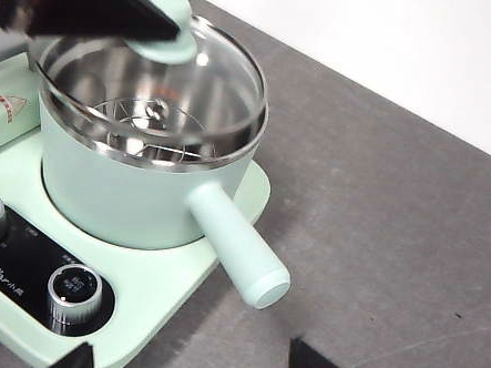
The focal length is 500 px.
Checking: how far is the pot from my camera right now in inches?
Answer: 11.7 inches.
How wide is the handle at (259, 275), for grasping purposes in inches?
Answer: 1.1 inches.
I need the length of the handle at (259, 275). (Unit: inches)
Answer: 3.4 inches.
Please compute the straight-line distance between the pot at (111, 150) and the handle at (259, 275). (Unit: inches)
Answer: 4.5 inches.
